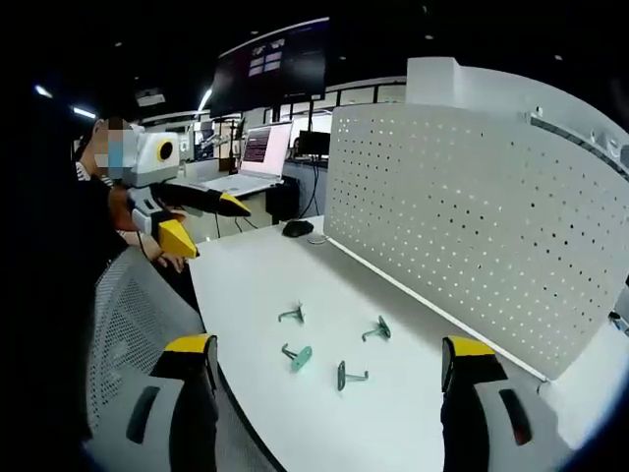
Along the optical axis, what's the offset from the spot at (389,179) to the spot at (417,73)? Roughly is fine.
Approximately 62 inches.
Is distance camera to the spot at (238,237) smaller than 10 inches?
No
Work out which of the spot at (195,175) and the spot at (147,221) is closer to the camera.
The spot at (147,221) is closest.
So how far is the spot at (389,179) from the spot at (147,221)? Roughly is fine.
Just about 16 inches.
